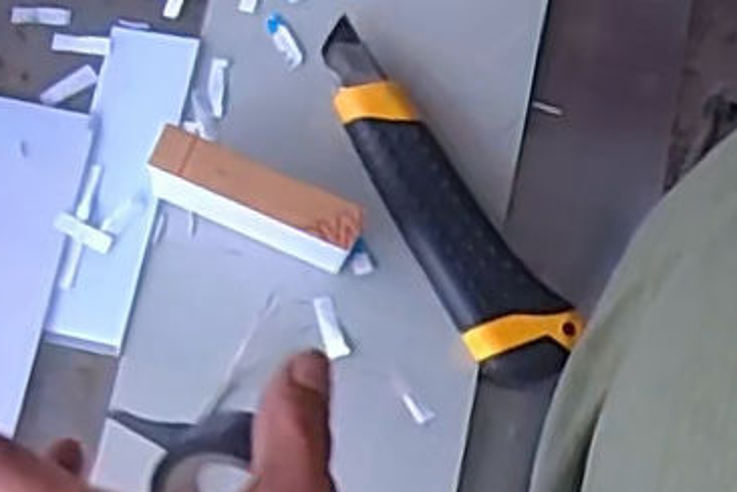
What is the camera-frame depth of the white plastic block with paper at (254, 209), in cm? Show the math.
Edges: (150, 155), (356, 245)
Real span across the view ≈ 8.8 cm
Apparent span = √((356 - 150)² + (245 - 155)²) = 225 px
Focal length ≈ 1250 px
Depth = focal length × real span / apparent span = 1250 × 8.8 / 225 = 48.9 cm
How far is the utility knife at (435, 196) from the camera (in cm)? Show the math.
Edges: (322, 52), (564, 365)
Real span across the view ≈ 15.8 cm
Apparent span = √((564 - 322)² + (365 - 52)²) = 396 px
Depth = focal length × real span / apparent span = 1250 × 15.8 / 396 = 49.9 cm
